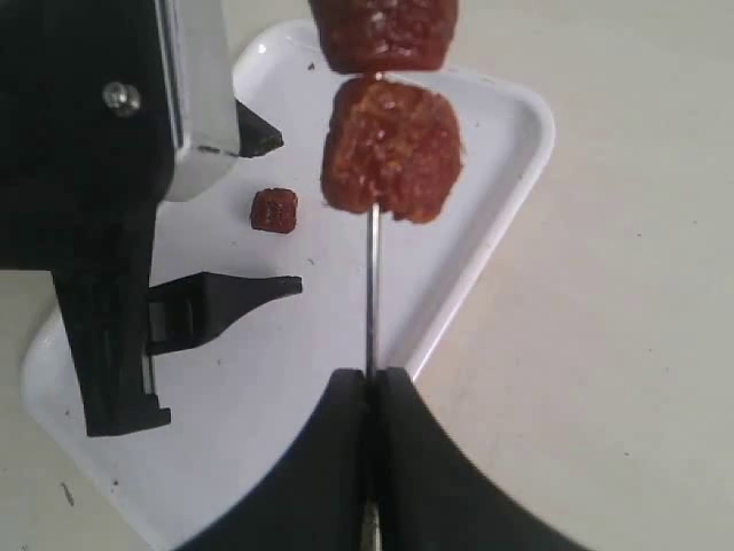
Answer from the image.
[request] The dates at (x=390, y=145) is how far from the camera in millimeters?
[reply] 95
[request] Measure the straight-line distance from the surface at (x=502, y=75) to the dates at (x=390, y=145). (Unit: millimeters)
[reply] 211
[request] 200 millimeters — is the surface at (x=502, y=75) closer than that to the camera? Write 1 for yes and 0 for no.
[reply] 0
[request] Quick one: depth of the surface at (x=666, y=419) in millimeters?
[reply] 205
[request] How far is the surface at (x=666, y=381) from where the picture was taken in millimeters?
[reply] 209
